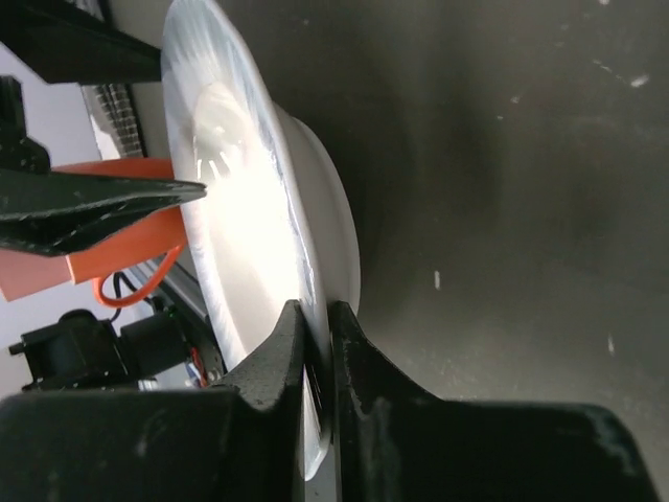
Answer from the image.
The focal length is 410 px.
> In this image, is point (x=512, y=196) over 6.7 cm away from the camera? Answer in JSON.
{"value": true}
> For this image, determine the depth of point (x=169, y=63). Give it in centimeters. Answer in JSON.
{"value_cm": 20.0}
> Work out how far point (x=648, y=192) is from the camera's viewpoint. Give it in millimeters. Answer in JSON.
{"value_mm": 100}
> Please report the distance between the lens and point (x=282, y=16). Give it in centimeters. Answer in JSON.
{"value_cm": 18.5}
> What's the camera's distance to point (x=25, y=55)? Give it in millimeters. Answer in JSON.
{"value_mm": 198}
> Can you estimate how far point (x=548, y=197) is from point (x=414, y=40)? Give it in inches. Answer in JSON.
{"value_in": 2.7}
